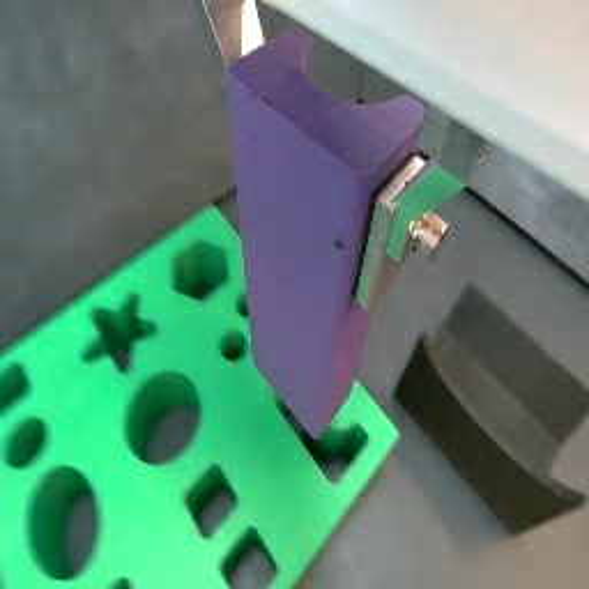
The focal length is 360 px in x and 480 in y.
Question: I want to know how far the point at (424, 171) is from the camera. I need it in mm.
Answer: 104

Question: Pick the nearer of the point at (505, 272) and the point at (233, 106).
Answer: point at (233, 106)

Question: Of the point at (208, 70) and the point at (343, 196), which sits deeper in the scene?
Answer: point at (208, 70)

